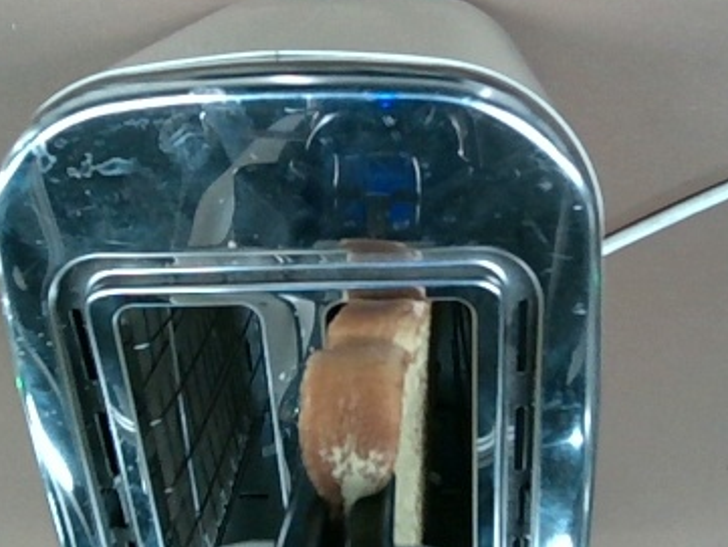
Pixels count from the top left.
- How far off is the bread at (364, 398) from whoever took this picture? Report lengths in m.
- 0.147m
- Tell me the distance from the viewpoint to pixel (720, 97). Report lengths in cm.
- 33.7cm
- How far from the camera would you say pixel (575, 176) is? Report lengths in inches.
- 6.9in
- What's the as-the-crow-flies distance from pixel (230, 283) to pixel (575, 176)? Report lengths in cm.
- 8.4cm
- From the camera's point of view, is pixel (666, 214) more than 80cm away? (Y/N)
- N
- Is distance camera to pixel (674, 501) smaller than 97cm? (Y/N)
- Y
